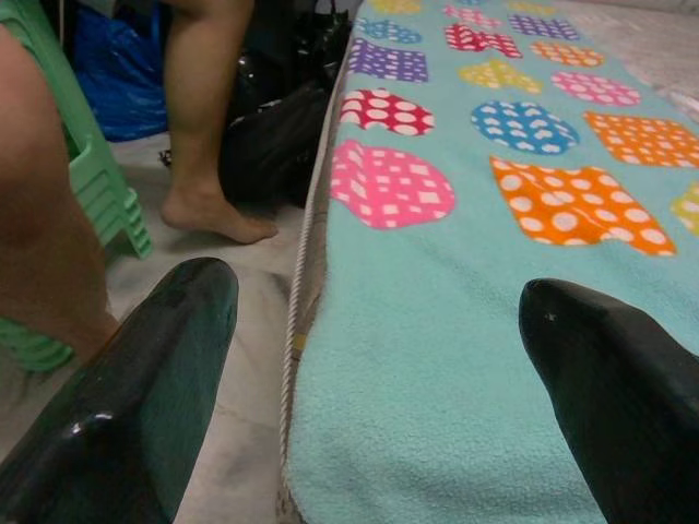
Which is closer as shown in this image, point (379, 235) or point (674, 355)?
point (674, 355)

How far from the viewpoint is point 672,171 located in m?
0.488

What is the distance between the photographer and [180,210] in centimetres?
81.4

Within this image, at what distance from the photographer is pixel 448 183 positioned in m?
0.414

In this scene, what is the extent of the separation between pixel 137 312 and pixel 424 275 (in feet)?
0.832

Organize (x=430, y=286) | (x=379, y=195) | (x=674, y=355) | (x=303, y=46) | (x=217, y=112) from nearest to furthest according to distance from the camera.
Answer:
(x=674, y=355) → (x=430, y=286) → (x=379, y=195) → (x=217, y=112) → (x=303, y=46)

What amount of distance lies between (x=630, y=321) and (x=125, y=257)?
0.954 m

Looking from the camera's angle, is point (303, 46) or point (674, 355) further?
point (303, 46)

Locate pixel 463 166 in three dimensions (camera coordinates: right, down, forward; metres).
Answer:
(0.108, -0.092, 0.444)

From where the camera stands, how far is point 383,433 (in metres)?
0.223

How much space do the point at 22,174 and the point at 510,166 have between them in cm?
41.5

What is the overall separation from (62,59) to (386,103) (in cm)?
47.9

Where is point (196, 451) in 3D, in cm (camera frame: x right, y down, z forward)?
(-2.8, 3.4, 8.0)

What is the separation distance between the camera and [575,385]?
80 millimetres

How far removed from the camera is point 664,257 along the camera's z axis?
1.179 feet

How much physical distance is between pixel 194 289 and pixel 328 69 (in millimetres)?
930

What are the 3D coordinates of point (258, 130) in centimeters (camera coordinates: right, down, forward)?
(-18.8, -25.2, 87.5)

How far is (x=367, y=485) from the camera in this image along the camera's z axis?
0.213 metres

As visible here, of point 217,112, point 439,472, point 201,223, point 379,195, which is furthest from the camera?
point 201,223

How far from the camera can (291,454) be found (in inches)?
8.81

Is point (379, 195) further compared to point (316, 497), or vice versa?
point (379, 195)

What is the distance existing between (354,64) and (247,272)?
0.446 m

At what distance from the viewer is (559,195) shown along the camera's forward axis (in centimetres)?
42.4
